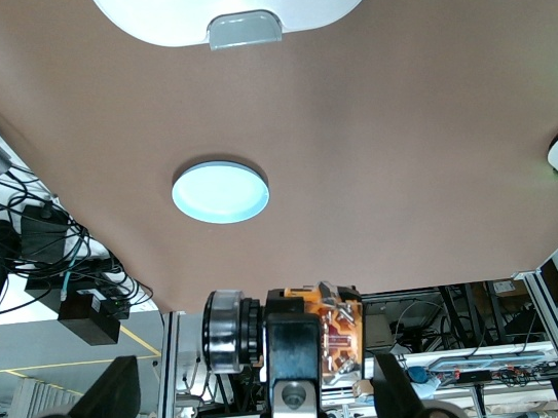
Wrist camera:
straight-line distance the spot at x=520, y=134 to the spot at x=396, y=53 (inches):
12.8
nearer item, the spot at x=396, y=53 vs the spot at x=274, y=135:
spot at x=396, y=53
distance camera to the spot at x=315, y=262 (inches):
42.5
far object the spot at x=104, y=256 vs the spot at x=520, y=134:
spot at x=104, y=256
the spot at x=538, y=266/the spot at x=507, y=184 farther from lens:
spot at x=538, y=266
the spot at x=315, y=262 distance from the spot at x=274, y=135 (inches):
19.6
